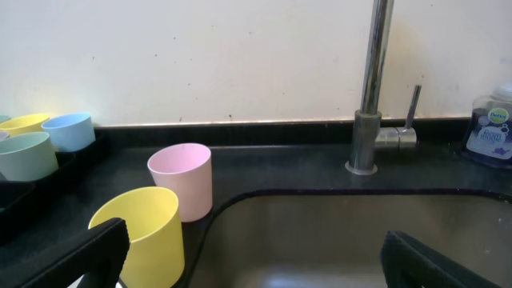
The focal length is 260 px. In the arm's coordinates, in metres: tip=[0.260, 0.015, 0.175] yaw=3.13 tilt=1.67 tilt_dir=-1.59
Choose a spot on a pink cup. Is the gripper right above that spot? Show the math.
Pink cup: pixel (182, 180)
Going straight down, the gripper lands: below the picture
Offset right in the picture ≈ -0.105 m
Offset up in the picture ≈ 0.164 m
Picture right, in the arm's axes = (cos(yaw), sin(yaw)) = (cos(3.13), sin(3.13)) = (-1.000, 0.012)
Picture up, in the arm's axes = (-sin(yaw), cos(yaw)) = (-0.012, -1.000)
Move = offset right × picture right + offset up × picture up = -0.105 × (-1.000, 0.012) + 0.164 × (-0.012, -1.000) = (0.103, -0.165) m
Goal = tip + move = (0.260, 0.015) + (0.103, -0.165) = (0.363, -0.150) m
Length of the move = √(0.103² + (-0.165)²) = 0.195 m
Lined up (within 0.02 m)? 0.195 ≥ 0.02, so no
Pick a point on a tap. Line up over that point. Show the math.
Tap: pixel (370, 89)
Going straight down, the gripper lands: below the picture
Offset right in the picture ≈ 0.132 m
Offset up in the picture ≈ 0.286 m
Picture right, in the arm's axes = (cos(yaw), sin(yaw)) = (cos(3.13), sin(3.13)) = (-1.000, 0.012)
Picture up, in the arm's axes = (-sin(yaw), cos(yaw)) = (-0.012, -1.000)
Move = offset right × picture right + offset up × picture up = 0.132 × (-1.000, 0.012) + 0.286 × (-0.012, -1.000) = (-0.135, -0.284) m
Goal = tip + move = (0.260, 0.015) + (-0.135, -0.284) = (0.125, -0.269) m
Length of the move = √((-0.135)² + (-0.284)²) = 0.314 m
Already lined up (within 0.02 m)? 0.314 ≥ 0.02, so no
